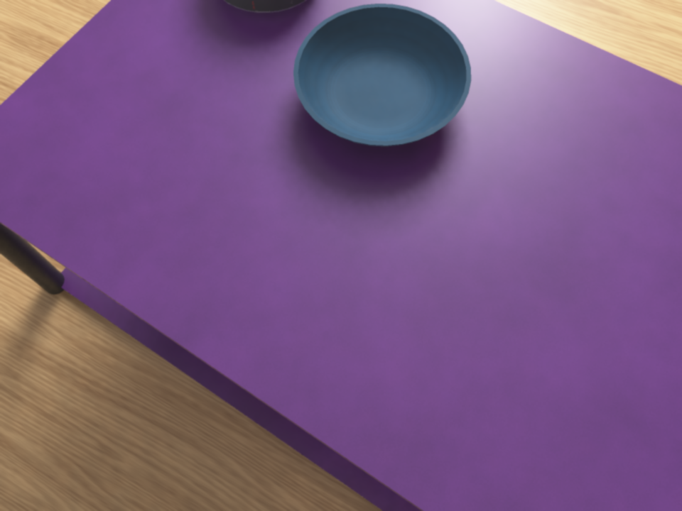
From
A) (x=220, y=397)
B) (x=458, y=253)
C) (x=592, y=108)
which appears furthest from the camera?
(x=220, y=397)

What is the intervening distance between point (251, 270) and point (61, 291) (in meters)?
0.279

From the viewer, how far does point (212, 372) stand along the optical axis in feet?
1.743

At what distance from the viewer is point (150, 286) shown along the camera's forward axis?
0.366 metres

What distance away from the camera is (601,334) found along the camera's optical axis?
351 mm

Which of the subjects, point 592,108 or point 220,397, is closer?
point 592,108

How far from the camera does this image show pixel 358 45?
426 mm

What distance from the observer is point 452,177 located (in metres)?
0.393

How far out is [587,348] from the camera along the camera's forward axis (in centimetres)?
34.9

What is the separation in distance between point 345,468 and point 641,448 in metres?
0.238

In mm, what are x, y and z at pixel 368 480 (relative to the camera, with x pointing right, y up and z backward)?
(21, -173, -496)

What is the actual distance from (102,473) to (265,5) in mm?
374

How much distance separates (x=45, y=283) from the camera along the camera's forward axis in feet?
1.789

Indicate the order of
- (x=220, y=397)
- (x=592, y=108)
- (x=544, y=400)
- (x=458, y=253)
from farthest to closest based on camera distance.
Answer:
(x=220, y=397)
(x=592, y=108)
(x=458, y=253)
(x=544, y=400)

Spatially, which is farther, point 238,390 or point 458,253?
point 238,390

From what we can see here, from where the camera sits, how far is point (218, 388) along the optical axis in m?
0.526

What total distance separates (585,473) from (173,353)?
341 millimetres

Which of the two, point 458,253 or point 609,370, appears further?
point 458,253

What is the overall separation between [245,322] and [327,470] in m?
0.197

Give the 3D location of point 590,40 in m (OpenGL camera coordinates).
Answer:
(0.261, 0.226, -0.676)

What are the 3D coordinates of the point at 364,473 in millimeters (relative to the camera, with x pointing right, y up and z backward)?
(18, -169, -498)

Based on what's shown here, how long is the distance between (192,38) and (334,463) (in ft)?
1.085

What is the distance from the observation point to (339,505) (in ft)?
1.622
